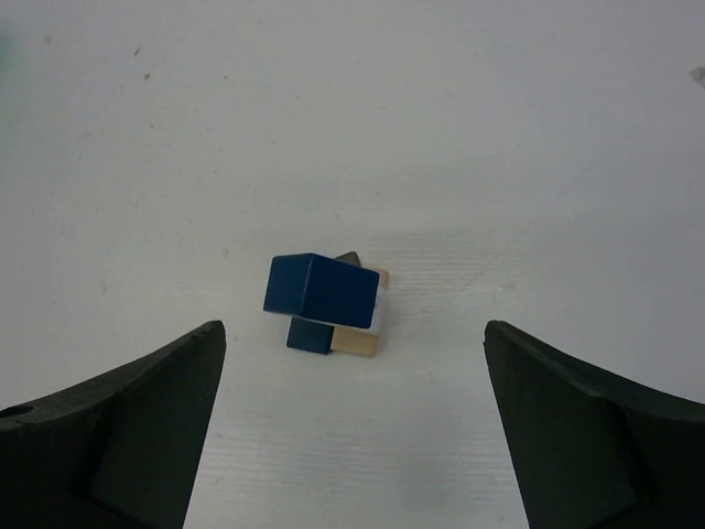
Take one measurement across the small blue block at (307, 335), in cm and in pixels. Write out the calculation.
Physical size ≈ 3.0 cm
Opposite edges: (288, 331), (330, 340)
Apparent size = √((330 − 288)² + (340 − 331)²) = 43 px
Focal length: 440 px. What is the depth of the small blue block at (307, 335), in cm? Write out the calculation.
Depth = focal length × physical size / apparent size = 440 × 3.0 / 43 = 30.7 cm
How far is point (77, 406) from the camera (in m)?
0.08
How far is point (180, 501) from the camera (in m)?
0.11
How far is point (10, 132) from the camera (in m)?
0.37
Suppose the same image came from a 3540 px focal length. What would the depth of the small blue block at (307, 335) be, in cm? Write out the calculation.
Depth = focal length × physical size / apparent size = 3540 × 3.0 / 43 = 247.0 cm
